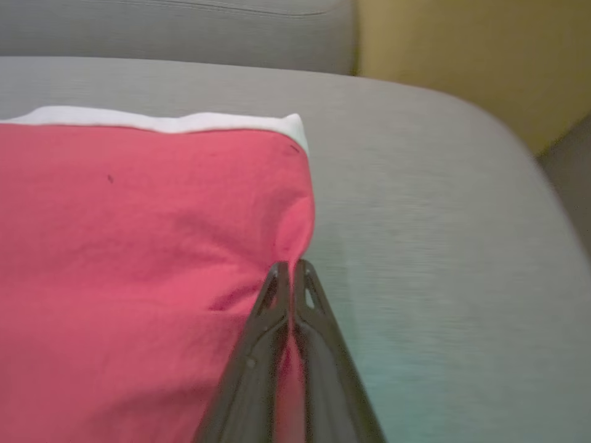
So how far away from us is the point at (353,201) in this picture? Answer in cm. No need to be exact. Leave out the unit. 21
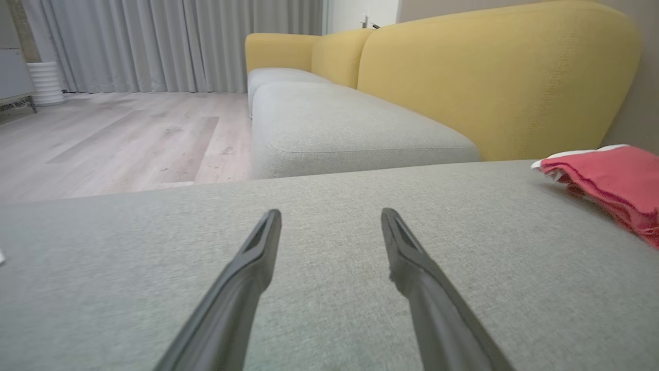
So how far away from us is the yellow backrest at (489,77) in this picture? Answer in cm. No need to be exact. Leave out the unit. 67
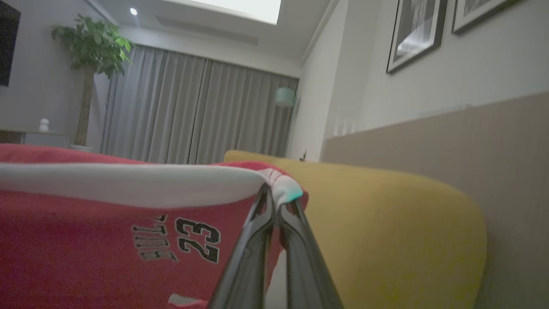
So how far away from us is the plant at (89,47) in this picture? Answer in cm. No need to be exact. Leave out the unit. 247
